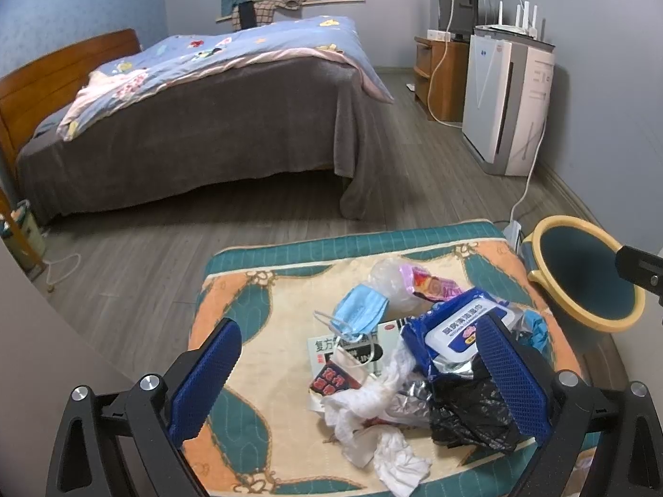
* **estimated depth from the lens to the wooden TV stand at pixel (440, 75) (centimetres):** 144
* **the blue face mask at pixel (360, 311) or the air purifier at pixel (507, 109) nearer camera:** blue face mask
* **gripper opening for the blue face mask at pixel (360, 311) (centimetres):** 5
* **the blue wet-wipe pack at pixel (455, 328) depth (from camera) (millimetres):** 293
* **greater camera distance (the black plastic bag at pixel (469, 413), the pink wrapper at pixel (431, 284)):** pink wrapper
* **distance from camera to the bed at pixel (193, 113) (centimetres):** 74
